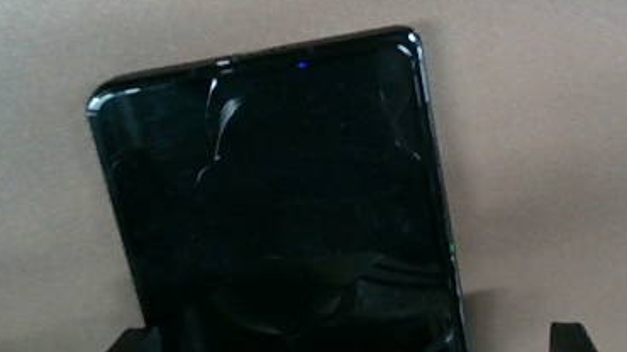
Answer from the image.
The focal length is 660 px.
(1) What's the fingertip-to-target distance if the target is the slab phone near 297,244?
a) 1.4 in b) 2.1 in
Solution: a) 1.4 in
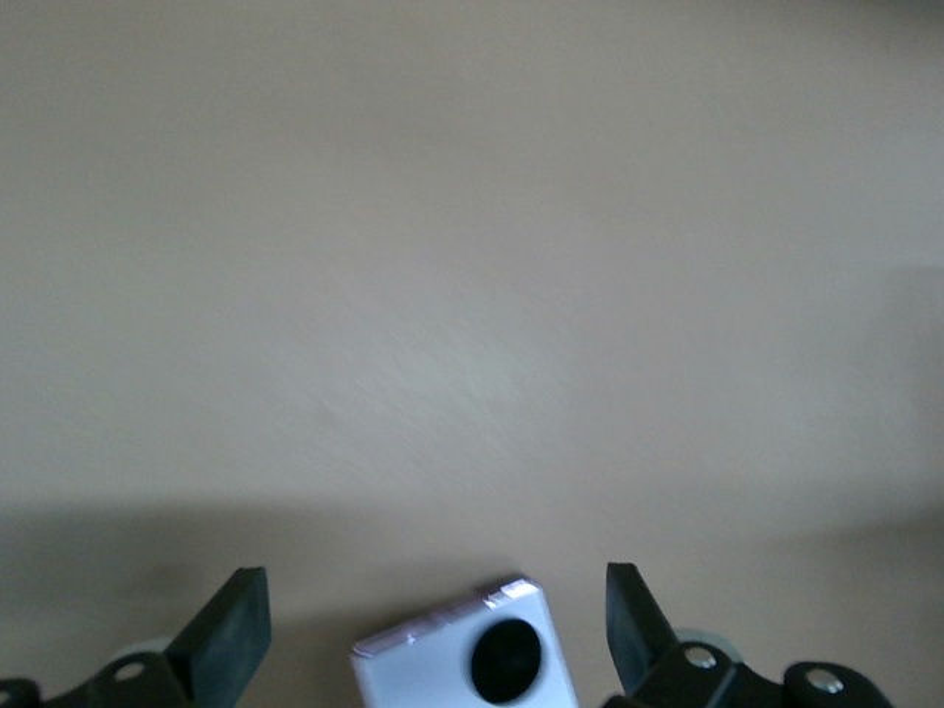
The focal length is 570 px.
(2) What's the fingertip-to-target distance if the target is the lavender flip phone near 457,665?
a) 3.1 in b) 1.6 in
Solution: a) 3.1 in
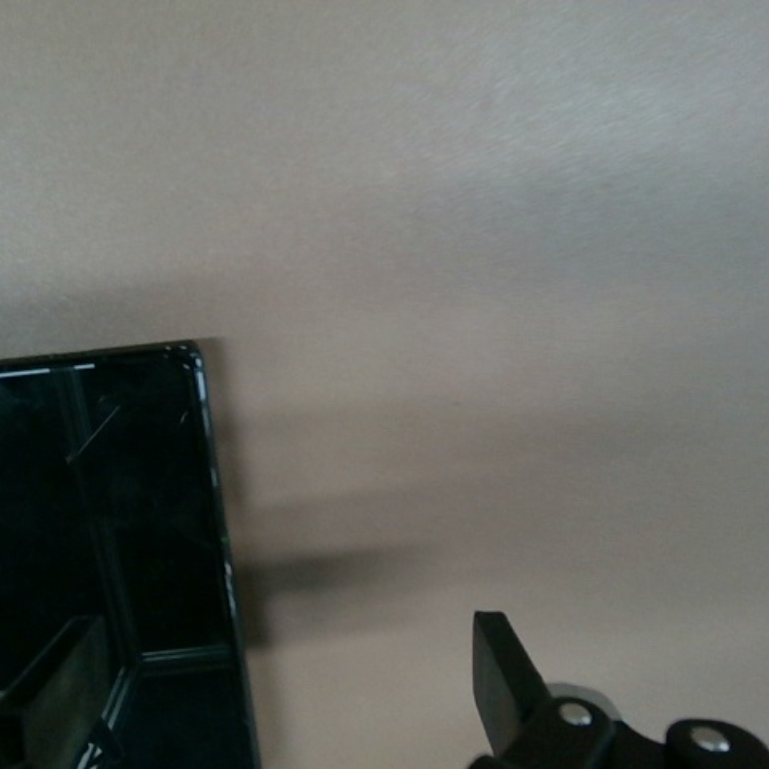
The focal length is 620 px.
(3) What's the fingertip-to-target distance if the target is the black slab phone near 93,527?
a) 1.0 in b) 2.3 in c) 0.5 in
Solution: b) 2.3 in
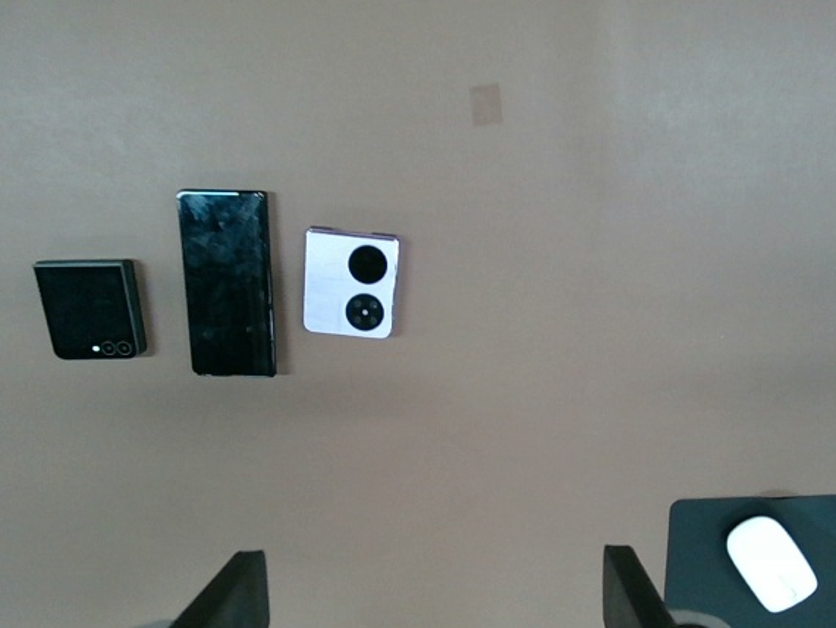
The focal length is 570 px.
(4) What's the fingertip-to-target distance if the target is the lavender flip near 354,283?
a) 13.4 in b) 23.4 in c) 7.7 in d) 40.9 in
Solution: a) 13.4 in
